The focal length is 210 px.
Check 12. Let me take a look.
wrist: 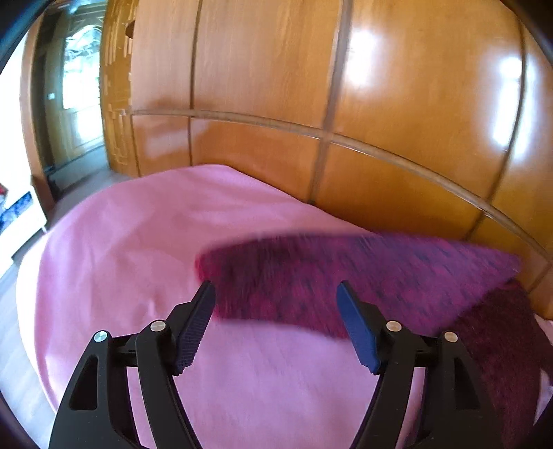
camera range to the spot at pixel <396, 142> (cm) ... 31.6
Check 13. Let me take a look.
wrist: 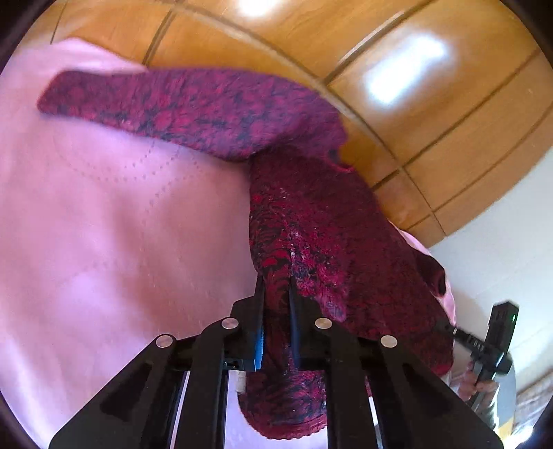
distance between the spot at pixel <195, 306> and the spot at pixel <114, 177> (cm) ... 12.6
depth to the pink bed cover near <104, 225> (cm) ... 11.7
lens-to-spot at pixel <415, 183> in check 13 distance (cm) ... 63.8
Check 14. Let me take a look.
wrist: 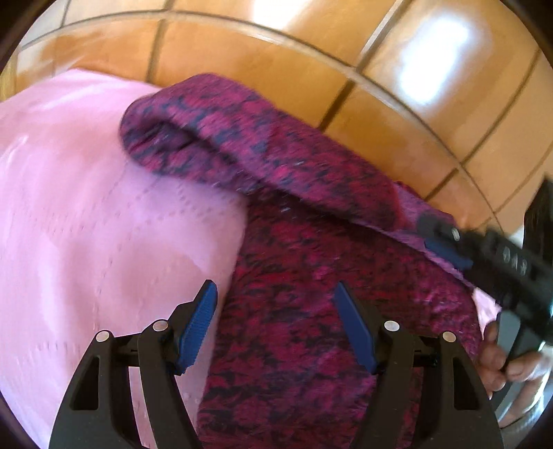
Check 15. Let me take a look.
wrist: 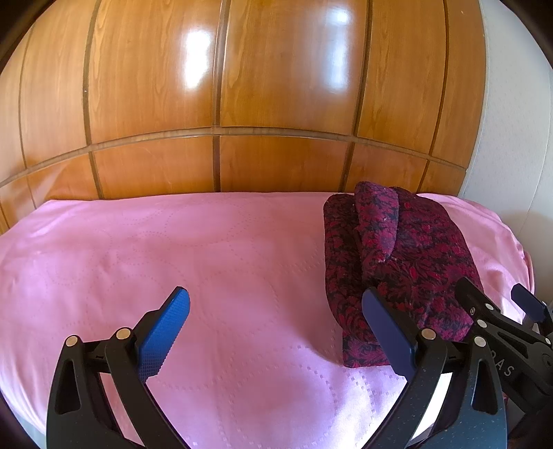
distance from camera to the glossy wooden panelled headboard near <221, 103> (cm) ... 44.1
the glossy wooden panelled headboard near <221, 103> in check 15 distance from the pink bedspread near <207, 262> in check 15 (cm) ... 38.6
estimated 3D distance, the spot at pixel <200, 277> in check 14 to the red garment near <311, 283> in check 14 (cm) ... 7.3
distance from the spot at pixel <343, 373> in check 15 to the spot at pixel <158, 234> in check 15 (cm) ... 35.9
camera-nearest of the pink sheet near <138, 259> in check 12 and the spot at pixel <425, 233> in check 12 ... pink sheet near <138, 259> in check 12
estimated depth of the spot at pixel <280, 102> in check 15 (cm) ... 46.9
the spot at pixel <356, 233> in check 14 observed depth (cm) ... 18.8
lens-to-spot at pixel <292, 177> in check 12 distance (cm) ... 47.1
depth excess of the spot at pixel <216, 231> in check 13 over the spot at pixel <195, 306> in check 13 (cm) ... 4.6
